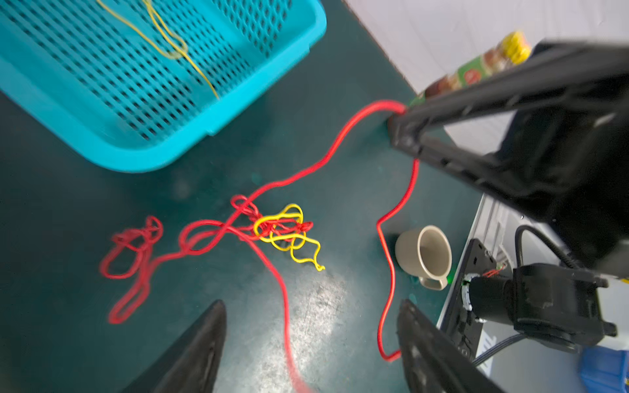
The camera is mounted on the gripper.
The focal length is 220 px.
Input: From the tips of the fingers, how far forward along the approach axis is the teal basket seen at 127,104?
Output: approximately 0.188 m
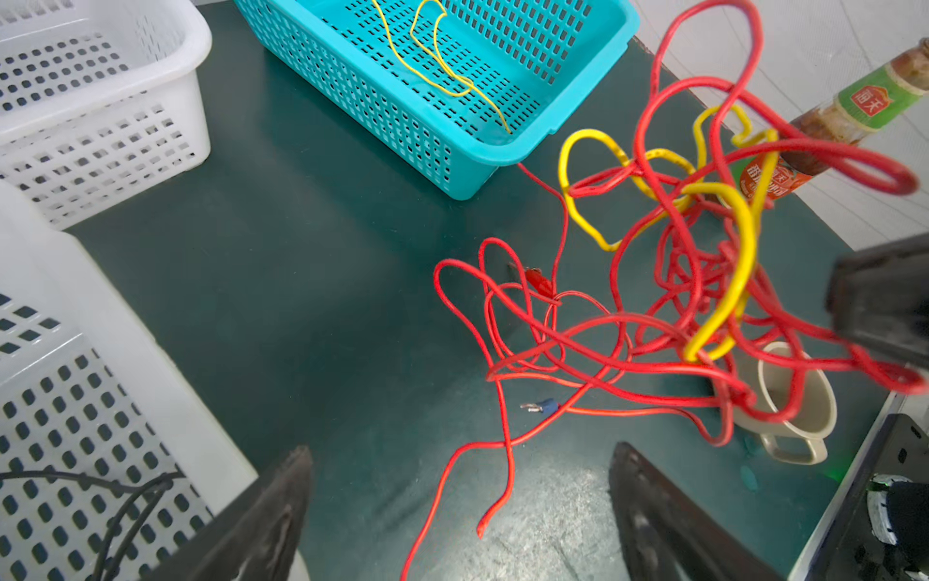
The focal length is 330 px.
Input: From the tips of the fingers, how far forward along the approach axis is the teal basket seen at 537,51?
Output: approximately 0.386 m
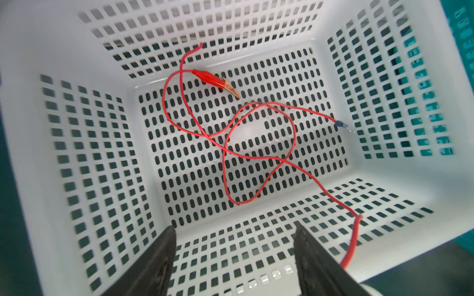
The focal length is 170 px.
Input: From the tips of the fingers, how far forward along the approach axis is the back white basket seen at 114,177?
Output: approximately 0.076 m
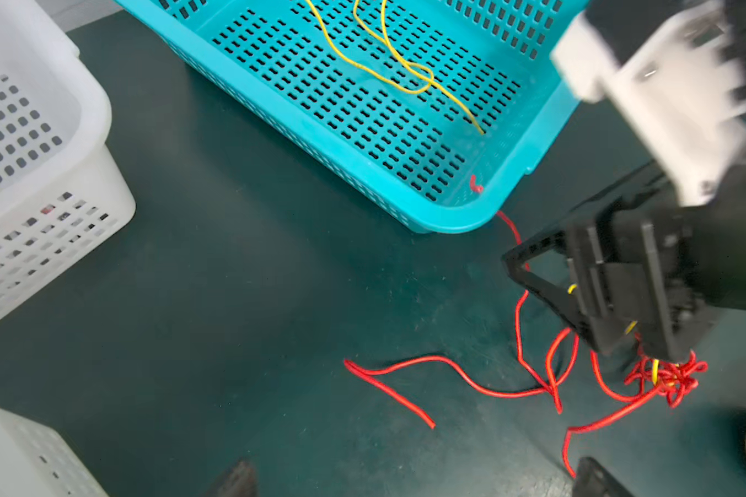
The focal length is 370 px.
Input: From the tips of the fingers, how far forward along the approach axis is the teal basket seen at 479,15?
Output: approximately 0.355 m
